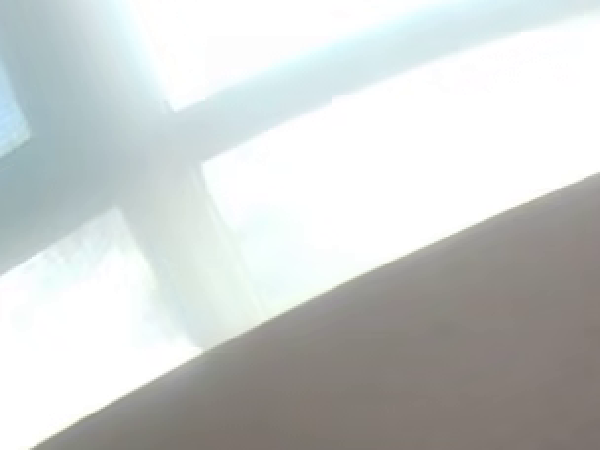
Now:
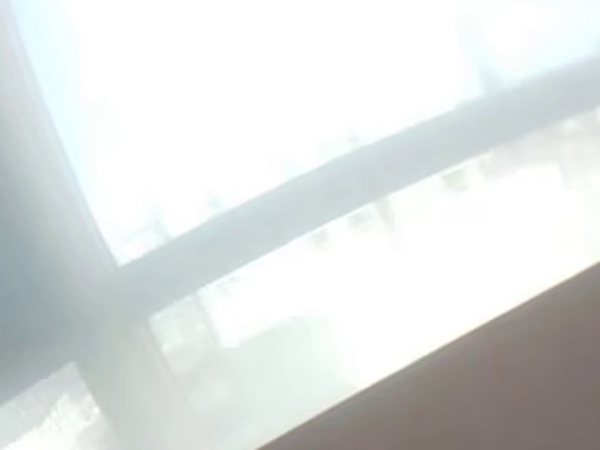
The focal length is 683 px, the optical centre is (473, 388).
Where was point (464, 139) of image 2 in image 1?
[548, 1]
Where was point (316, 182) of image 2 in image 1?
[388, 32]
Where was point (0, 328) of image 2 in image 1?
[44, 172]
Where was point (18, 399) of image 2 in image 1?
[59, 245]
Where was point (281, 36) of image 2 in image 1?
out of view
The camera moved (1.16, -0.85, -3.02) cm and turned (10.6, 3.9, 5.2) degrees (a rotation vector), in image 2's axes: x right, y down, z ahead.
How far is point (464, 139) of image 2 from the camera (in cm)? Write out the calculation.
In image 1: (548, 1)
Lens distortion: too large to triangulate
Depth ≈ 74.4 cm
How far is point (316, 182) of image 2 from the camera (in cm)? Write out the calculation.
In image 1: (388, 32)
Lens distortion: too large to triangulate
Depth ≈ 68.7 cm
